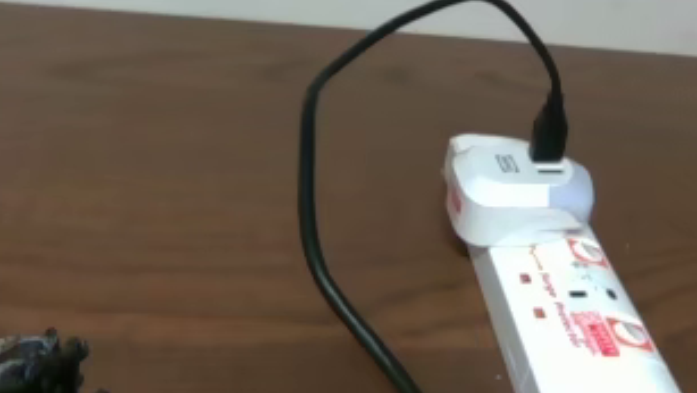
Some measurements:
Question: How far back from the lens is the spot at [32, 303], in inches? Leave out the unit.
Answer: 13.1

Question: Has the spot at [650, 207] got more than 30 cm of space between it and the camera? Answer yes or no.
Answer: Yes

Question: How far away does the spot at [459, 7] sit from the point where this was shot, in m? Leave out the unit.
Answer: 0.607

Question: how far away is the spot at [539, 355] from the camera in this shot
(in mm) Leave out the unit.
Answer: 299

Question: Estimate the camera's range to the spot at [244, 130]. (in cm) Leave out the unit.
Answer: 46.2

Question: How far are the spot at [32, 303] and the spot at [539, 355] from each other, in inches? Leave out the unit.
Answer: 8.4

